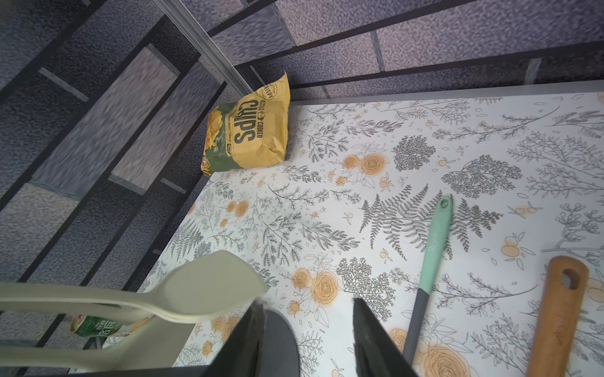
How far must the end effector move forward until its tips are level with the wooden handle at (x=544, y=364)?
Answer: Counting only the direction the gripper points, the wooden handle at (x=544, y=364) is ahead of the jaw tips by 29 millimeters.
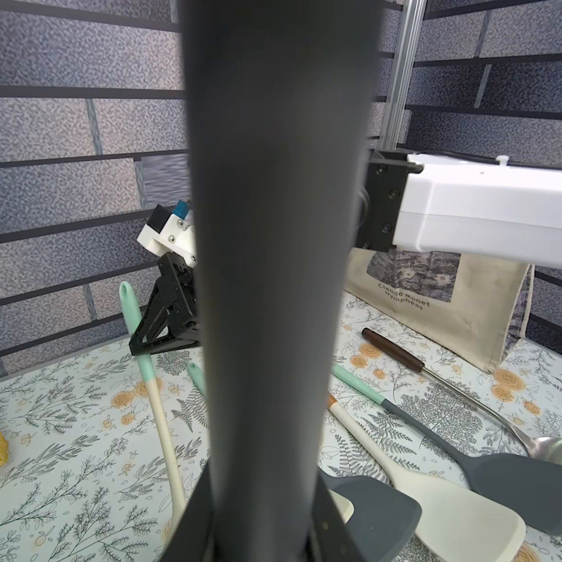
How far must the end effector move forward until its tips are level with the mint-green handle at (x=370, y=391)?
Answer: Counting only the direction the gripper points, the mint-green handle at (x=370, y=391) is ahead of the jaw tips by 298 millimeters.
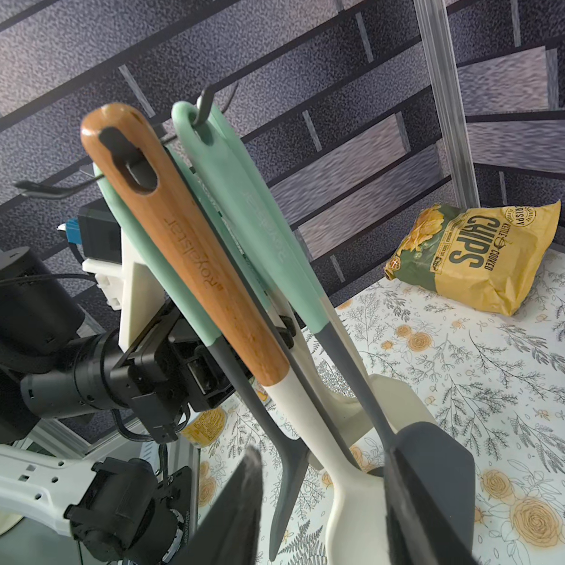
How far must the end effector move forward until its tips are level with the wooden handle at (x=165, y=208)?
Answer: Counting only the direction the gripper points, the wooden handle is ahead of the jaw tips by 50 millimeters.
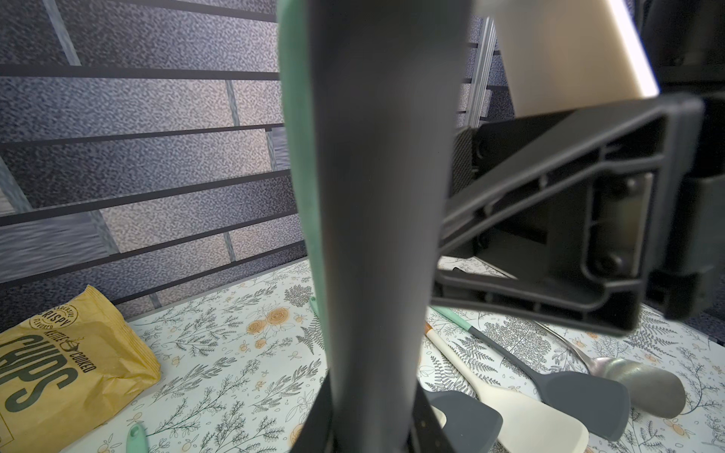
How far must the end effector move forward until its tips are level with the chips bag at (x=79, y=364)?
Answer: Counting only the direction the gripper points, the chips bag is ahead of the jaw tips by 153 millimeters.
